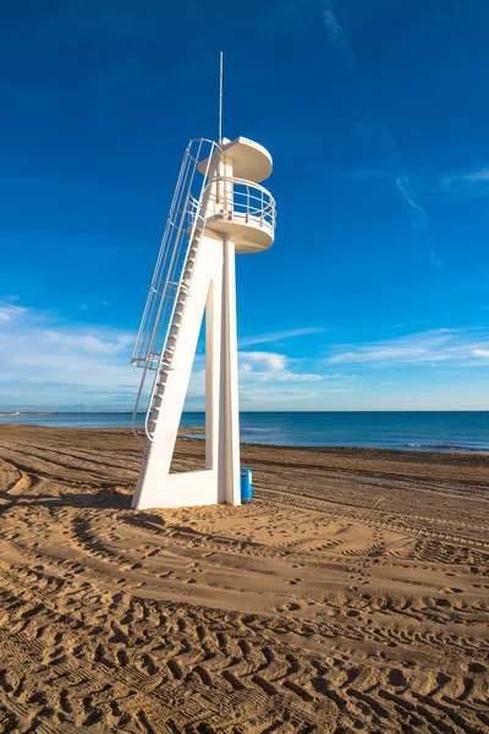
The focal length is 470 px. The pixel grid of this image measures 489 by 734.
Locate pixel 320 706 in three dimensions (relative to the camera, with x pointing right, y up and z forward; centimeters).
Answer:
(54, -239, 333)

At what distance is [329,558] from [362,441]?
3557 cm

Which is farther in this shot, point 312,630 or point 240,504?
point 240,504

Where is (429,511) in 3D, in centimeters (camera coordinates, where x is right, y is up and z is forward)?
(410, -321, 1048)

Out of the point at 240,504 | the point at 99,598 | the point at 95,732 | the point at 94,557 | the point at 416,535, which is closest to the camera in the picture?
the point at 95,732

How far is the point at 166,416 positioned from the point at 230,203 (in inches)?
183

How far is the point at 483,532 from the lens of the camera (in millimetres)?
8438

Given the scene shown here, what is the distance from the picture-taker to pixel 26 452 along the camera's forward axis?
2273cm

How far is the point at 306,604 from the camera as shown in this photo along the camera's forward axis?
507 cm

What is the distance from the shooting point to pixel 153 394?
9328mm

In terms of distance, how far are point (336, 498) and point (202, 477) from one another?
13.0 feet

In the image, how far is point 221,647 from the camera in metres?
4.16

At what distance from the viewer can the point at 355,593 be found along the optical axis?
538 cm

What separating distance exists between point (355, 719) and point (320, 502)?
836cm

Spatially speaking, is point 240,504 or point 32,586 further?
point 240,504

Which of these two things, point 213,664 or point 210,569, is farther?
point 210,569

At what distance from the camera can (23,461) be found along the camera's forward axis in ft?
61.5

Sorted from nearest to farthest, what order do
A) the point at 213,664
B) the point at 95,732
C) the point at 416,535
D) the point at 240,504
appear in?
the point at 95,732 → the point at 213,664 → the point at 416,535 → the point at 240,504

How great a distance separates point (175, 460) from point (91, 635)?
1595 centimetres

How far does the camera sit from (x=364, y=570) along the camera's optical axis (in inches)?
241

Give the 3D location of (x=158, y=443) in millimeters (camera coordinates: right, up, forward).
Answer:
(-1678, -1488, 9211)

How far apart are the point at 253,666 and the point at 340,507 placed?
7.38 meters

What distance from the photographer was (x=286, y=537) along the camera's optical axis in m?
7.65
